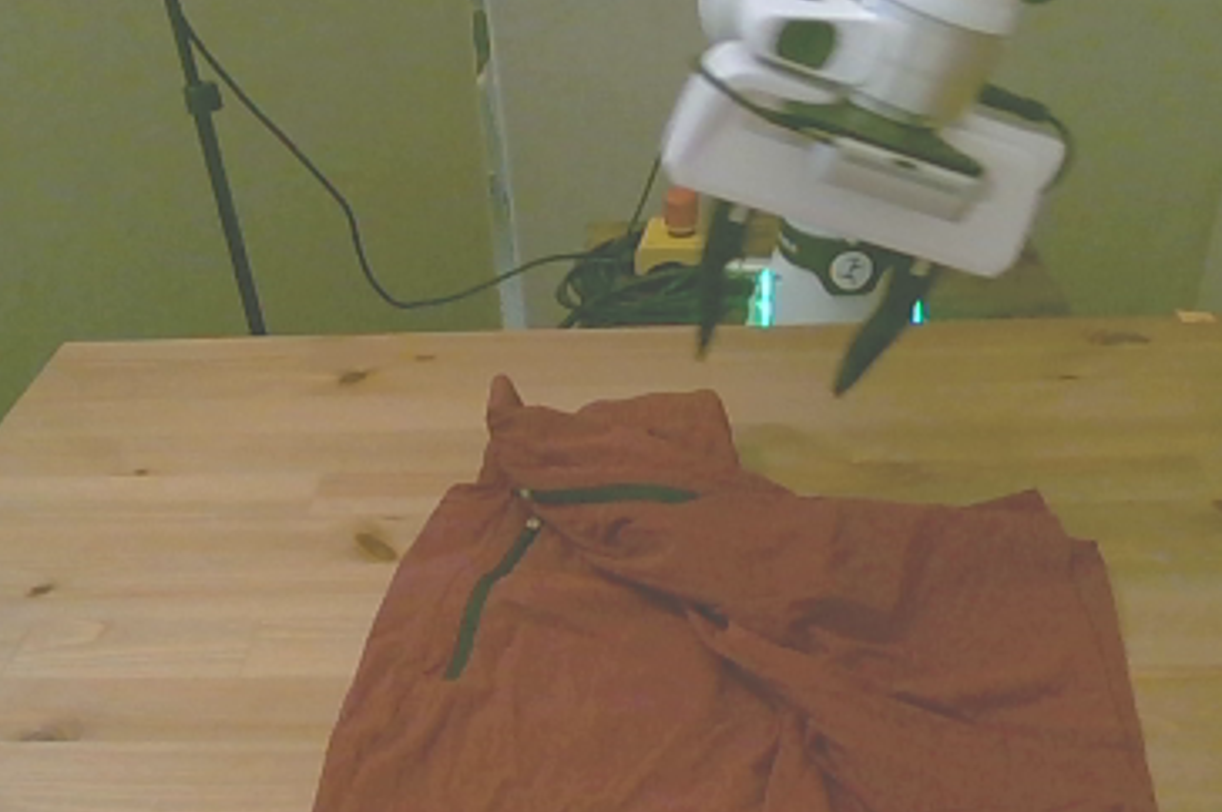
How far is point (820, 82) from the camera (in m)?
0.65
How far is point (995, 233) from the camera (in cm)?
70.5
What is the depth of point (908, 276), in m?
0.72
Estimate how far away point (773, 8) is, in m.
0.64
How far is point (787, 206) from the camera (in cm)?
69.0
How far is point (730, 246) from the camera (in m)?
0.71
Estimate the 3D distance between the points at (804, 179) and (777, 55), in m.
0.07
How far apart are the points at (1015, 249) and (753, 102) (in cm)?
17.1
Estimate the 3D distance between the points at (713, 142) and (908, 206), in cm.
11.2
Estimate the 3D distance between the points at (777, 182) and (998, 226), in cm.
12.5
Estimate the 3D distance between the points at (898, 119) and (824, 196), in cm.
5.7
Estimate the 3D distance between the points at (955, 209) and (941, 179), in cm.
1.9
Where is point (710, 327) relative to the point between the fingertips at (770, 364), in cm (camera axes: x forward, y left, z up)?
-2.9, 3.7, 1.9
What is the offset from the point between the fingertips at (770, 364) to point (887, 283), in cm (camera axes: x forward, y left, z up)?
-3.7, -6.2, 4.3
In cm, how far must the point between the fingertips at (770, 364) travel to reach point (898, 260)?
9.7
